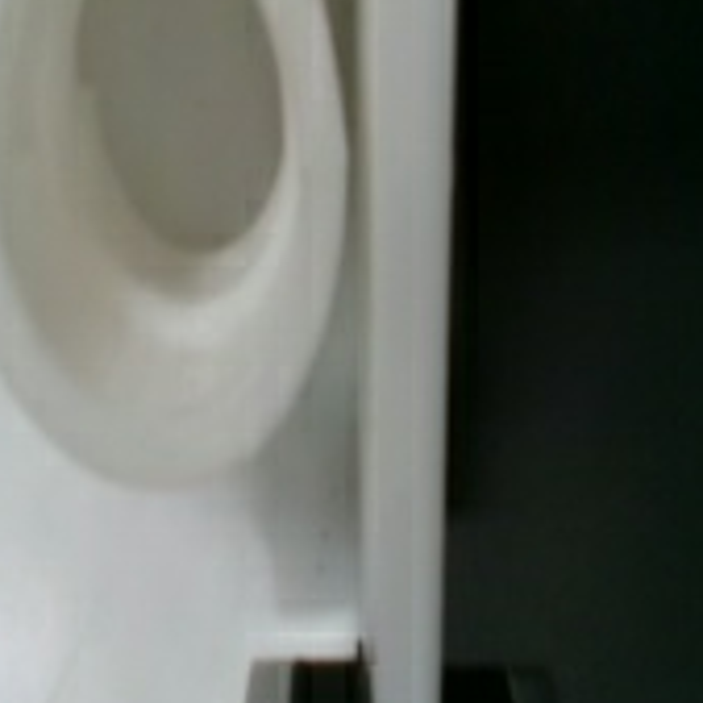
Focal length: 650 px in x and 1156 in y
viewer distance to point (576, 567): 11 cm
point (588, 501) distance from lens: 11 cm
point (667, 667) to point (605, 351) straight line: 4 cm
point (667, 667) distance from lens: 12 cm
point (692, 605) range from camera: 12 cm
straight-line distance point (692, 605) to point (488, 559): 4 cm
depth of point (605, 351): 11 cm
